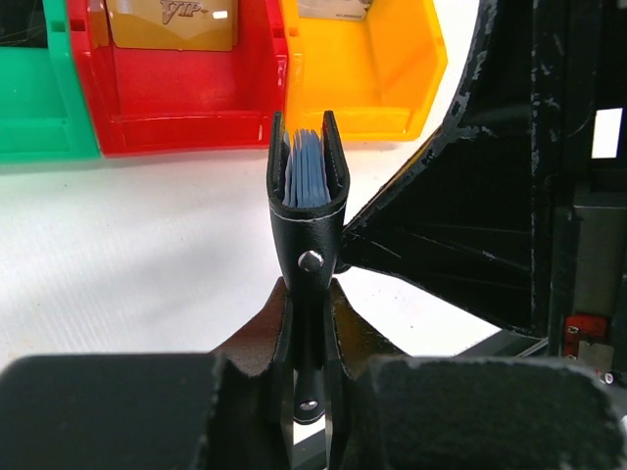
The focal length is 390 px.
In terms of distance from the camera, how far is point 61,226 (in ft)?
0.848

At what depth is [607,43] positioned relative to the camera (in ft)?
0.207

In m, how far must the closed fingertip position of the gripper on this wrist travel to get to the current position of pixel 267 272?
0.153

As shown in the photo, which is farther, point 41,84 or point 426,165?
point 41,84

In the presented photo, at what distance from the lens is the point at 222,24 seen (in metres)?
0.292

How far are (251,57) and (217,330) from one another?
0.202 meters

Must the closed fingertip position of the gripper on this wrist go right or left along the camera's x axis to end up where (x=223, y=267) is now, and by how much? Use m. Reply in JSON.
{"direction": "left", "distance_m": 0.067}

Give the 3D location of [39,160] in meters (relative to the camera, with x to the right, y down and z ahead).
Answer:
(-0.170, -0.050, 0.235)

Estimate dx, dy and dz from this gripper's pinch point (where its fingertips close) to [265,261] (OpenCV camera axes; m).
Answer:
(-0.037, -0.001, 0.149)

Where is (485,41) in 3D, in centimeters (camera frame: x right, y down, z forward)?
(3.3, -3.8, 7.3)

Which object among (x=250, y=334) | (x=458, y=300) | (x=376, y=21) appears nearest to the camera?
(x=250, y=334)

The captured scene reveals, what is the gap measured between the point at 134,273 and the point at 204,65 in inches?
6.62

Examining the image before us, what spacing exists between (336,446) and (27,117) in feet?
0.987

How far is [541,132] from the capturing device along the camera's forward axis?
7.4 cm

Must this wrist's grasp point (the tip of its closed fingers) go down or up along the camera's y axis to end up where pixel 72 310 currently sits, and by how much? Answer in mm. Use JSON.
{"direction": "down", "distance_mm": 30}

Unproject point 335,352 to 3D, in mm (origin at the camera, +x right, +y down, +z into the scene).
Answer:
(4, 23, 79)

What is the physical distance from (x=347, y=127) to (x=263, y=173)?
75 millimetres

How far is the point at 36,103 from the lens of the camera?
260 mm

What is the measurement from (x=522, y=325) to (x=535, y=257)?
27 mm

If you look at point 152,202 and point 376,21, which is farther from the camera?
point 376,21

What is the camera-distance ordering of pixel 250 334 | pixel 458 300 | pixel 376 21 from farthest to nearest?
pixel 376 21
pixel 458 300
pixel 250 334

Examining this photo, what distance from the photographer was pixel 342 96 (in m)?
0.332

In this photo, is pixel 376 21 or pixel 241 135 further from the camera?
pixel 376 21

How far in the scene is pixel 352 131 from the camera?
0.297 metres

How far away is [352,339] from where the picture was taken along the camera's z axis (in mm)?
86

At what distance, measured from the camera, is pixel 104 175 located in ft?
0.887

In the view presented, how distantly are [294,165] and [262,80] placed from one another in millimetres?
172
